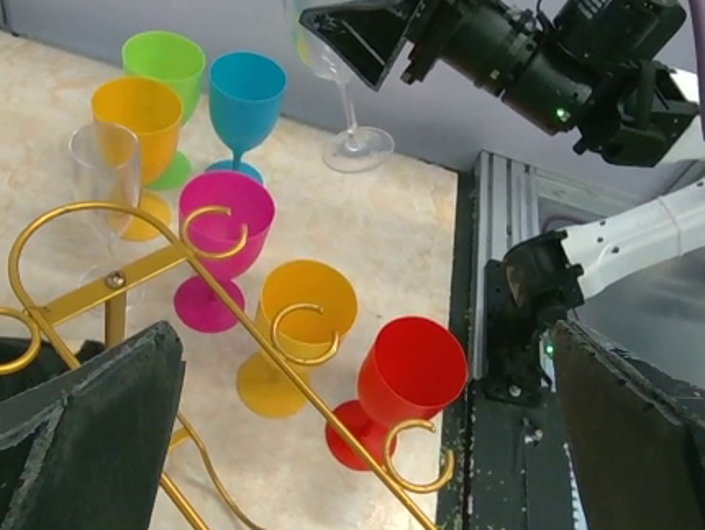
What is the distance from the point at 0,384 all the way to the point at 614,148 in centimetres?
50.3

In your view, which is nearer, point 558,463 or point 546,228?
point 558,463

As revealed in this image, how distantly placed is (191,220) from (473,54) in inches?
9.23

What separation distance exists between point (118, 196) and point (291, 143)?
0.37 meters

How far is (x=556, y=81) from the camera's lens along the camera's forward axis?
0.44m

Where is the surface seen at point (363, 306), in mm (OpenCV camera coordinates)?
(13, 48, 751)

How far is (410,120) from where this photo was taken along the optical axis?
0.96 m

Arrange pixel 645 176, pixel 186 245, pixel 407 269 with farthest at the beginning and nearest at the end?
1. pixel 645 176
2. pixel 407 269
3. pixel 186 245

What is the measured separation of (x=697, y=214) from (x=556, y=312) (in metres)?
0.17

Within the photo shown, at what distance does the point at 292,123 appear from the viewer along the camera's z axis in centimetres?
90.1

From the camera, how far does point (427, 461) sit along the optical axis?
2.157 ft

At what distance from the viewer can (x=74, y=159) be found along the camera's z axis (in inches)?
19.82

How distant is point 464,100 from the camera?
919mm

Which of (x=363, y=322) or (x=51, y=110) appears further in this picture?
(x=51, y=110)

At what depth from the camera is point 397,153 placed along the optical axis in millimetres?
1011

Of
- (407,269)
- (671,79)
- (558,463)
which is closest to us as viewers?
(671,79)

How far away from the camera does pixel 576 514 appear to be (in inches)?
25.92

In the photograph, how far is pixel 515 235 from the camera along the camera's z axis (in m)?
0.89

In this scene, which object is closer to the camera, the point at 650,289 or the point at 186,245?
the point at 186,245

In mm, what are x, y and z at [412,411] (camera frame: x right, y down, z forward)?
(48, 116, 511)

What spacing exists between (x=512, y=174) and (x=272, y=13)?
415 mm

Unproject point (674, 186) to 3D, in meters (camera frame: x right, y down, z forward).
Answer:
(0.491, -0.120, 0.961)

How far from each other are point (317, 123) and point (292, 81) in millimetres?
80
